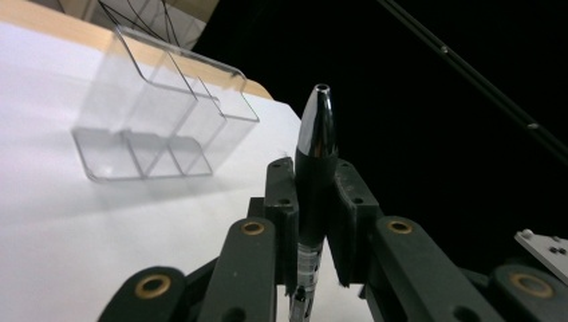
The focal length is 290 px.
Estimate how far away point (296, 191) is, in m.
0.094
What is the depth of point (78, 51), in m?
0.314
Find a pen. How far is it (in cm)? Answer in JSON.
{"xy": [316, 149], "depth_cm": 8.5}
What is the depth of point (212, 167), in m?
0.309
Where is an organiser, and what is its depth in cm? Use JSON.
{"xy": [168, 117], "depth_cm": 21.3}
